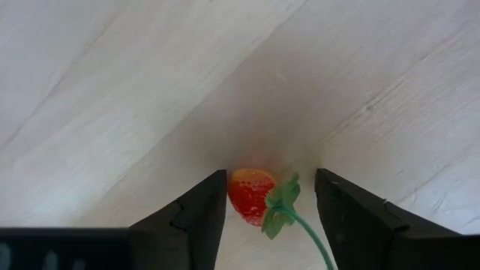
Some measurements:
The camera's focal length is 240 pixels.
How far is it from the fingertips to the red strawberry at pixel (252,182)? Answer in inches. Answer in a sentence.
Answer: The gap between the jaw tips and the red strawberry at pixel (252,182) is about 0.6 inches.
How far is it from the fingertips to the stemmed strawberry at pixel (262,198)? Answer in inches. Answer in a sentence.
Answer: The gap between the jaw tips and the stemmed strawberry at pixel (262,198) is about 0.6 inches.
